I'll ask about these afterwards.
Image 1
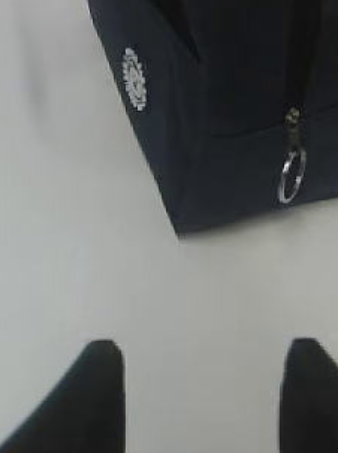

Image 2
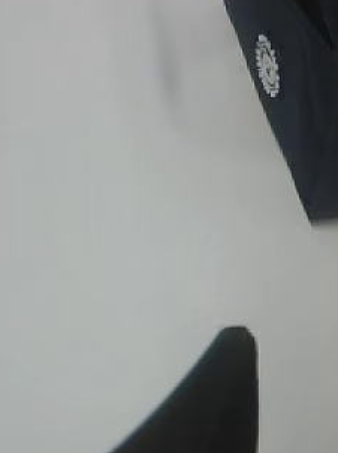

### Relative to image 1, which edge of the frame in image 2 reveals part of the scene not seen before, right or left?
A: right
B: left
B

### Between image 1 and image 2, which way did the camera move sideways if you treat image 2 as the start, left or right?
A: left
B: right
B

